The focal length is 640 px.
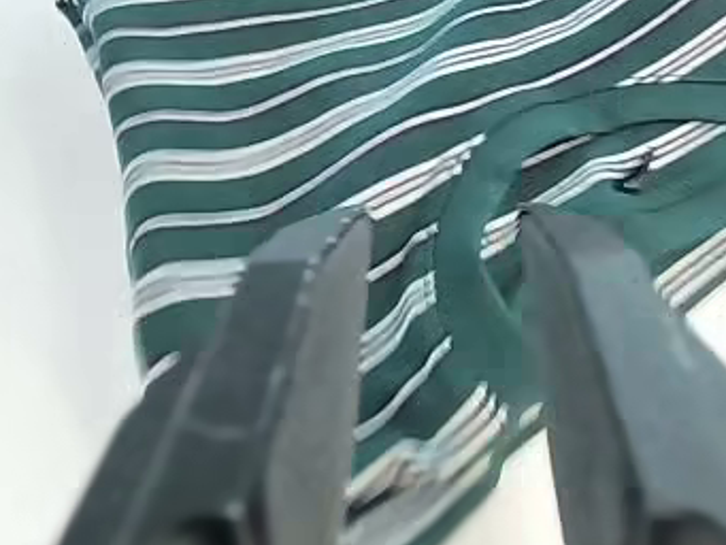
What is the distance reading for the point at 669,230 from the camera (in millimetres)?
190

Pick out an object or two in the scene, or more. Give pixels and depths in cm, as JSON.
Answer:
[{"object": "collar", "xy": [654, 126], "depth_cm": 19.8}]

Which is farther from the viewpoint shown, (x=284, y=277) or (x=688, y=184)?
(x=688, y=184)

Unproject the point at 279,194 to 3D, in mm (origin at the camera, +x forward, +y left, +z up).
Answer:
(199, 25, 24)

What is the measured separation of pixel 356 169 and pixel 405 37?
0.067m

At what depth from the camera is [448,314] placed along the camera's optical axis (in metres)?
0.177

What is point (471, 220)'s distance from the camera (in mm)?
189

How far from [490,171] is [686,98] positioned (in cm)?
7.3

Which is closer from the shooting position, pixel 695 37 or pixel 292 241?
pixel 292 241

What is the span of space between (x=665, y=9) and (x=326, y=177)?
13.8cm

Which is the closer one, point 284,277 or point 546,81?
point 284,277

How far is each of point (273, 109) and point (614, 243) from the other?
0.161 meters

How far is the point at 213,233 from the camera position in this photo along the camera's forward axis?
195 mm

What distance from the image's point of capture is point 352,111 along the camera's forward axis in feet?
0.699

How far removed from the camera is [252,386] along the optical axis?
6.4cm

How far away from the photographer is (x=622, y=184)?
194 mm

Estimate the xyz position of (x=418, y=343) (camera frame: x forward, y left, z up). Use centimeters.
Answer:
(17.5, -1.5, -1.9)

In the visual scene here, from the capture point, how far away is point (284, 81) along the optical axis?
0.223m
